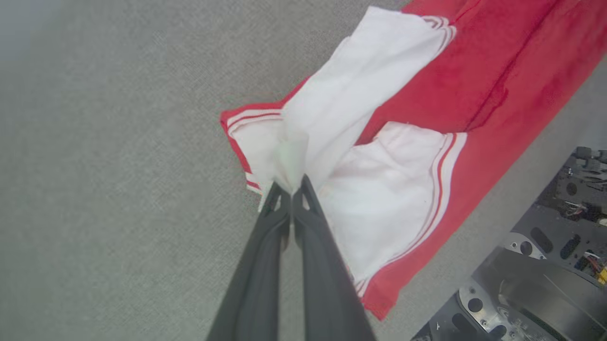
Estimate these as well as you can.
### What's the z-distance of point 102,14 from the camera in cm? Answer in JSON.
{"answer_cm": 22.7}

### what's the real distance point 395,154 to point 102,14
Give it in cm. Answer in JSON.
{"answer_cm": 32.4}

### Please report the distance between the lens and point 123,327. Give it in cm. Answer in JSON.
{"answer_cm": 19.7}

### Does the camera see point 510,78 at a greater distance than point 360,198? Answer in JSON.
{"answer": true}

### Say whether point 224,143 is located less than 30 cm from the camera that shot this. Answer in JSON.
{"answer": true}

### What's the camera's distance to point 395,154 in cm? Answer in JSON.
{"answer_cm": 19.6}

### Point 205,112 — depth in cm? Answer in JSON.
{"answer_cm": 20.9}

